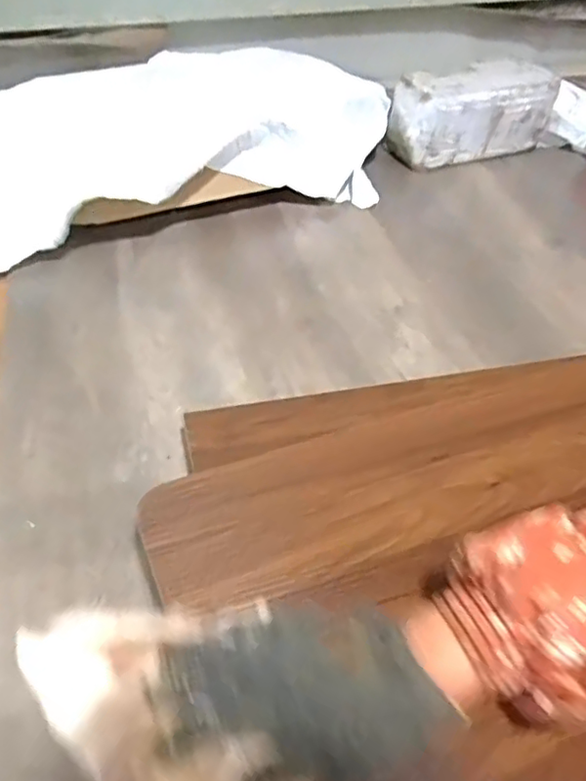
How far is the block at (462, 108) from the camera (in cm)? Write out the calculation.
Endpoints: (387, 127), (555, 100)
Real size ≈ 25.9 cm
Apparent size = √((555 − 387)² + (127 − 100)²) = 170 px
Focal length ≈ 600 px
Distance = focal length × real size / apparent size = 600 × 25.9 / 170 = 91.4 cm
